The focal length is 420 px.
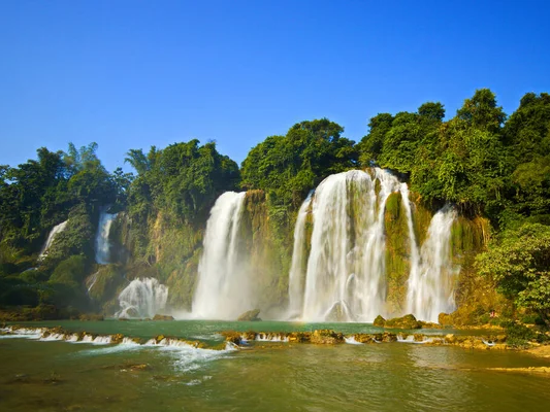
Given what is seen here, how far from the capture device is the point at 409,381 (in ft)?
33.8

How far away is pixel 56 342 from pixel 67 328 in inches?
320

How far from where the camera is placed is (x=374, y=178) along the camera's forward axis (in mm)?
34053

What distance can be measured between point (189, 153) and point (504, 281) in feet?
122

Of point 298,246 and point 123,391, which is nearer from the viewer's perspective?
point 123,391

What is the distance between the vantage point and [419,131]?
34.5m

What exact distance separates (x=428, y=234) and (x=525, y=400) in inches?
856

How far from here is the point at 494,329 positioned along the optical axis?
21595mm

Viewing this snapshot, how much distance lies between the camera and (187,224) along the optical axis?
46262 mm

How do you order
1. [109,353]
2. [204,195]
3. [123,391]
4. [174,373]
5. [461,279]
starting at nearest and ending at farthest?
[123,391] → [174,373] → [109,353] → [461,279] → [204,195]

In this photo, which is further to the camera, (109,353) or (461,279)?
(461,279)

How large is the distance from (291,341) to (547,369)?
996 cm

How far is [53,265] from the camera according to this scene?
46.9 metres

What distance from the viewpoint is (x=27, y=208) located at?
174ft

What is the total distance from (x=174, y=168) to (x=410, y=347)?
128ft

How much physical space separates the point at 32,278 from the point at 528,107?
4840cm

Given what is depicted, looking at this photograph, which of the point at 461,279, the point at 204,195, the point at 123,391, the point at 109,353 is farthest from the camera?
the point at 204,195

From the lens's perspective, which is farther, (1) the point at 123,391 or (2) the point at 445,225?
(2) the point at 445,225

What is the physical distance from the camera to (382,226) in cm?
3127

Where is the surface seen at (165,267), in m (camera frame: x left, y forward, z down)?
(12.06, 46.23, 6.77)

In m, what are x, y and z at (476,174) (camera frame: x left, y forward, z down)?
(-13.19, 27.47, -2.06)

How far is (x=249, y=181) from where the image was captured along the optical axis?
44972mm

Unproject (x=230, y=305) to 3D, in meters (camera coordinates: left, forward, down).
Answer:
(4.11, 38.82, 9.22)
